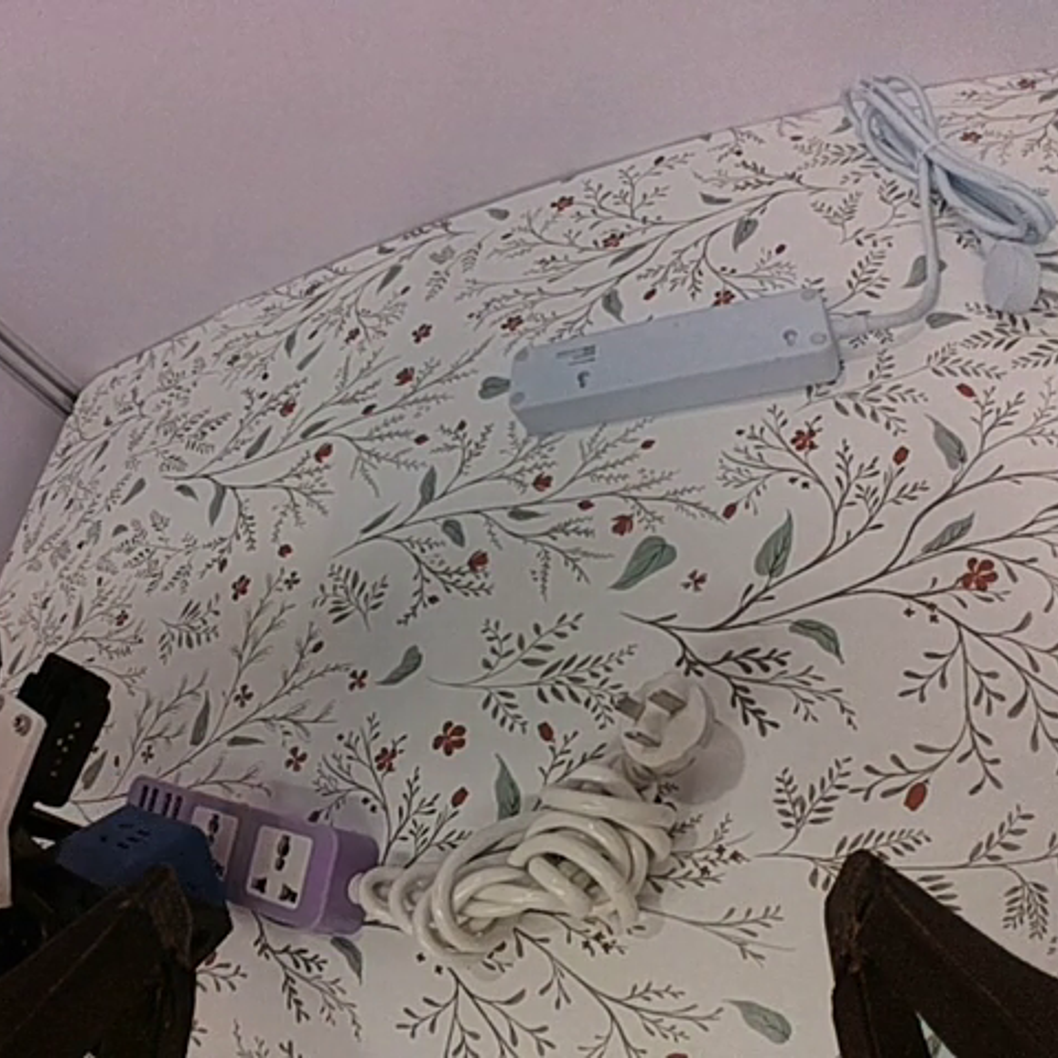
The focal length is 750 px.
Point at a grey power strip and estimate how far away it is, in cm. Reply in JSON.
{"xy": [757, 347], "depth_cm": 34.0}
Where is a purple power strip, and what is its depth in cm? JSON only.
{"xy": [287, 869], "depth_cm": 29.8}
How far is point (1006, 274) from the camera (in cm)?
29.8
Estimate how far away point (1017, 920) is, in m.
0.194
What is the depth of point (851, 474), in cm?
31.4
